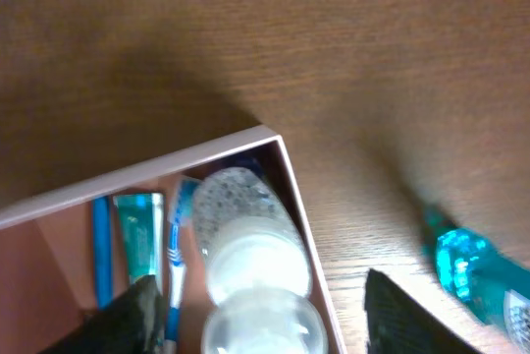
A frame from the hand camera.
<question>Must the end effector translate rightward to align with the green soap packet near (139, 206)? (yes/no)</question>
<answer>no</answer>
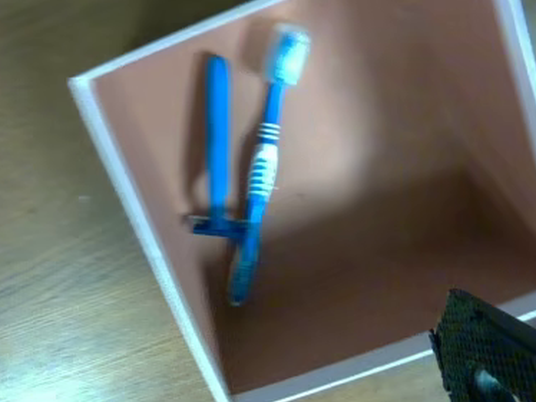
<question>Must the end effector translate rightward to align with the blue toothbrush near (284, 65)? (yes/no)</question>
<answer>yes</answer>
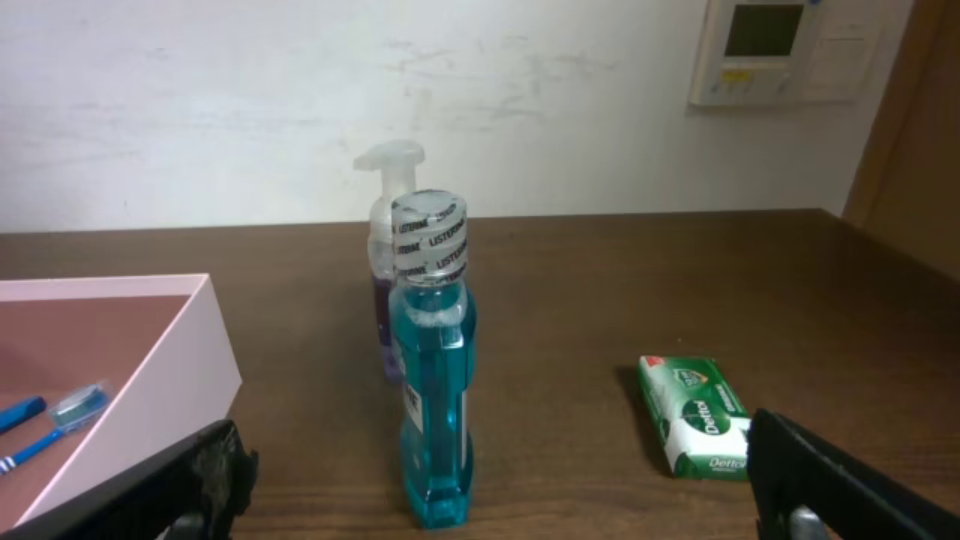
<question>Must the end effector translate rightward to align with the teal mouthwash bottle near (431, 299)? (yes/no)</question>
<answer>no</answer>
